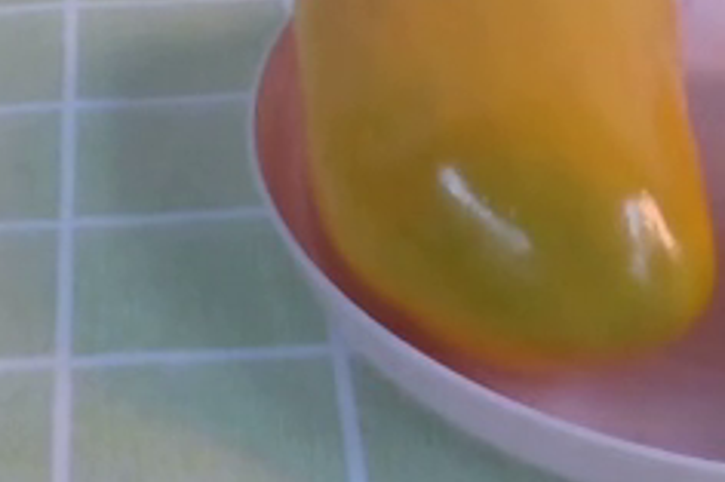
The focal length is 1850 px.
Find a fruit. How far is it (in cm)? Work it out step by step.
Location: (496, 124)
Edges: (304, 135), (680, 74)
Span in pixels = √((680 − 304)² + (135 − 74)²) = 381 px
Physical span ≈ 6.1 cm
Distance = focal length × physical span / span in pixels = 1850 × 6.1 / 381 = 29.6 cm
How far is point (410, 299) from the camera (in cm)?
29.2
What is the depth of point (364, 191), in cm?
29.6
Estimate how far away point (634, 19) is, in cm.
29.2
